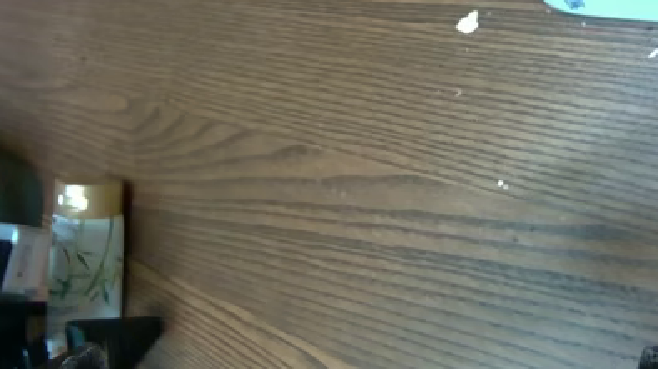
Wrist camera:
range to the spot at pixel 293,59 - 34.4 cm.
measured depth of the spot at pixel 458,329 - 28.2 cm.
depth reading for the spot at pixel 413,246 - 29.7 cm.
direct distance the spot at pixel 359,219–the spot at pixel 413,246 - 3.7 cm.
